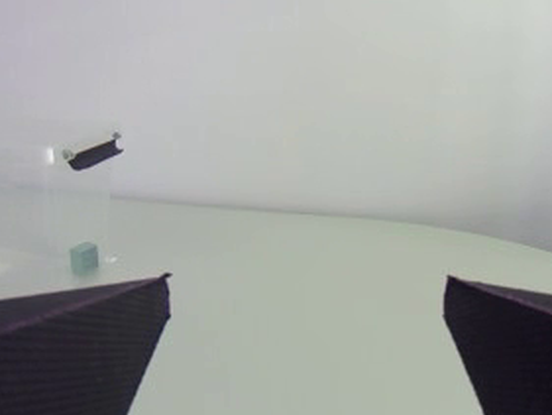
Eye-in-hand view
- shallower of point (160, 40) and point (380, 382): point (380, 382)
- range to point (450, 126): 77 cm
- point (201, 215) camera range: 77 cm
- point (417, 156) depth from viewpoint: 79 cm
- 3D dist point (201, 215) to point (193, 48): 30 cm
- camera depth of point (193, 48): 75 cm
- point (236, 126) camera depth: 79 cm
